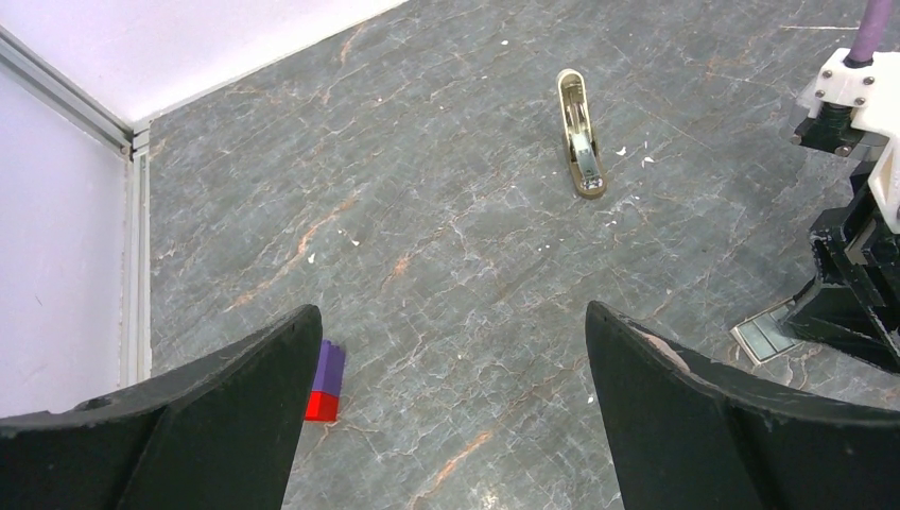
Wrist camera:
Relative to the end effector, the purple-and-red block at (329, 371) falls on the left.
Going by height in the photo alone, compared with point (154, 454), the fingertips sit higher.
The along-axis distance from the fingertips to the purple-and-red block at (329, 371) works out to 8 cm.
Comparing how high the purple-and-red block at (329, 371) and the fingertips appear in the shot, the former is lower.
